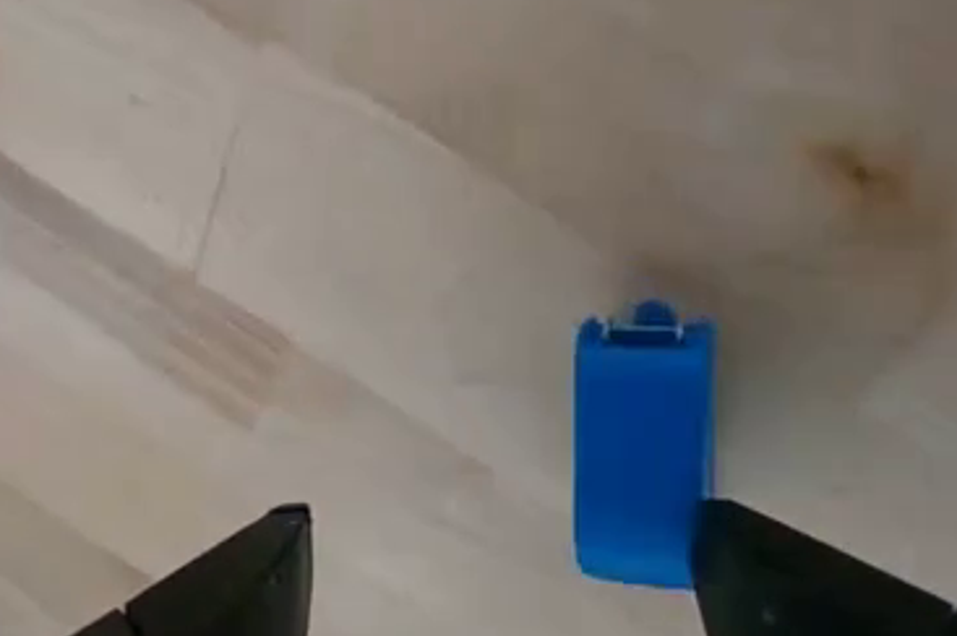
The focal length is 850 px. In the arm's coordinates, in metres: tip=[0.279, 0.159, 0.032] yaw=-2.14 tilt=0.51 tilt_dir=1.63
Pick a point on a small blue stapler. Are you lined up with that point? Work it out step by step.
Small blue stapler: at (642, 447)
Spot straight below the gripper: (571, 390)
Gap right in the picture ≈ 0.014 m
Gap up in the picture ≈ 0.008 m, after correcting for the viewing angle (in raw pixels, the point is below the landing spot)
Picture right, in the arm's axes = (cos(yaw), sin(yaw)) = (cos(-2.14), sin(-2.14)) = (-0.539, -0.842)
Picture up, in the arm's axes = (-sin(yaw), cos(yaw)) = (0.842, -0.539)
Move = gap right × picture right + gap up × picture up = 0.014 × (-0.539, -0.842) + 0.008 × (0.842, -0.539) = (-0.001, -0.016) m
Goal = tip + move = (0.279, 0.159) + (-0.001, -0.016) = (0.278, 0.143) m
Distance to move = √((-0.001)² + (-0.016)²) = 0.016 m
Lined up (within 0.02 m)? 0.016 < 0.02, so yes
